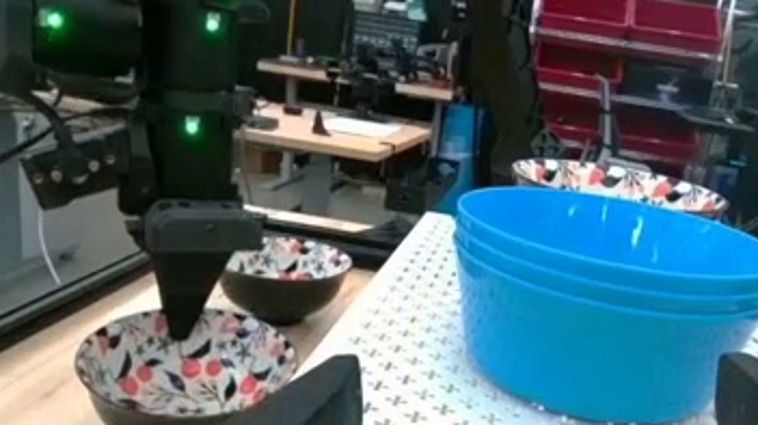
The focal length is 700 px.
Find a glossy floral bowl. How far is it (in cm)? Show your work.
Location: (167, 385)
Endpoints: (96, 410), (259, 322)
Span in pixels = √((259 - 96)² + (410 - 322)²) = 185 px
True span ≈ 11.6 cm
Distance = focal length × true span / span in pixels = 700 × 11.6 / 185 = 43.9 cm
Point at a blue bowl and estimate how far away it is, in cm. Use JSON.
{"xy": [610, 363], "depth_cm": 22.2}
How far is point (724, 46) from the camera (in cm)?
433.4
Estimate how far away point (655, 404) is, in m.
0.23
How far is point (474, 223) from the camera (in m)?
0.23
